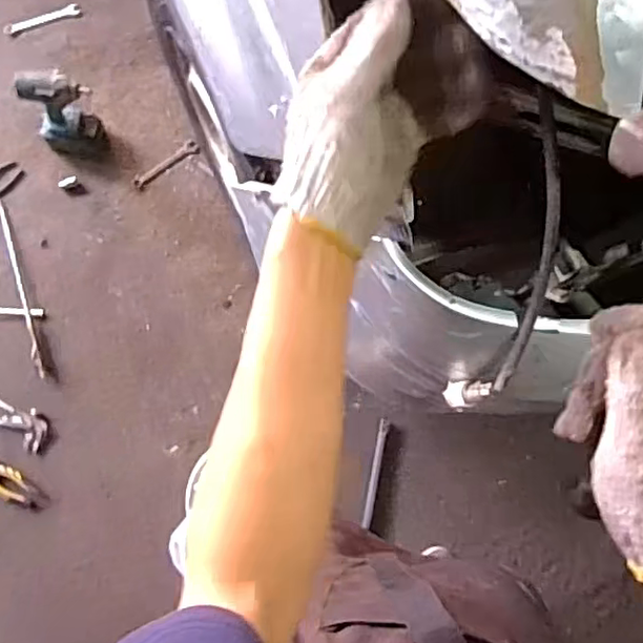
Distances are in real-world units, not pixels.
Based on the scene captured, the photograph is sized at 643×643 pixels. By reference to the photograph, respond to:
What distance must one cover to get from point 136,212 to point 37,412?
1.735 feet

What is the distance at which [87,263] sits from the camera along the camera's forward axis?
1.556 metres

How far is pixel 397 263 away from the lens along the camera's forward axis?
0.519 m

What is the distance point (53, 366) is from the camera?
1.485m

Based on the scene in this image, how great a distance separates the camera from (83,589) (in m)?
1.473

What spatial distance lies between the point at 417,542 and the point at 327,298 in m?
1.239

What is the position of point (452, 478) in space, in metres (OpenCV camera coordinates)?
(0.295, 0.356, 1.477)

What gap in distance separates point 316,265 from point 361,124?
3.04 inches

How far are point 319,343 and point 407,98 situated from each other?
0.158 m

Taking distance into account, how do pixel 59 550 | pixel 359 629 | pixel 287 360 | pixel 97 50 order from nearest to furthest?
pixel 287 360, pixel 359 629, pixel 59 550, pixel 97 50

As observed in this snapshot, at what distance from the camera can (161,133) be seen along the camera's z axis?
1.617 m

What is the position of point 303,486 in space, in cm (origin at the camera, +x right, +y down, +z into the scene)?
(-1.1, 9.4, 36.6)

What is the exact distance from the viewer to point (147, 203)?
157.5 cm

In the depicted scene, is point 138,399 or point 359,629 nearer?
point 359,629

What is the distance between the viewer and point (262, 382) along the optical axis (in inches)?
14.00

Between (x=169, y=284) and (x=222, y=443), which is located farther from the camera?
(x=169, y=284)

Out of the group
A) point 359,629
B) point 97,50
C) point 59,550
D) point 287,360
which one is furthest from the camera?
point 97,50

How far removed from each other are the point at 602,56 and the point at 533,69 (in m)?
0.030

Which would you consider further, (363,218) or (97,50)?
(97,50)

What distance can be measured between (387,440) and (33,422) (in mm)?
811

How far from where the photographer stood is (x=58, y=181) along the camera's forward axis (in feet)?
5.159

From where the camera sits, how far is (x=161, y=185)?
1582mm

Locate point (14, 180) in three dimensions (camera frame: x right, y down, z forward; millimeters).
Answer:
(-771, -354, 1583)
